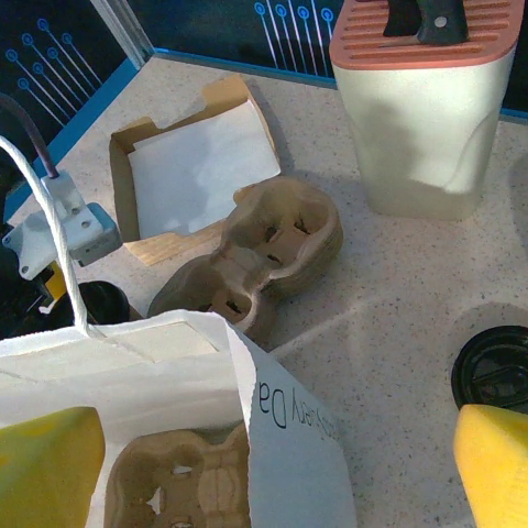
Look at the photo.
- Suppose a toy car drives from the loose black lid straight to the photo's left side. Does it have to cross the middle of the photo?
- Yes.
- Is it true or false that the pulp cup carrier lies on the side of the loose black lid opposite the left?
- False.
- Of the knife block at (426, 100) and the pulp cup carrier, how many sit further left in the photo than the pulp cup carrier: none or one?
- None.
- Looking through the wrist camera, on which side of the gripper would you find the knife block at (426, 100): left or right?
- Right.
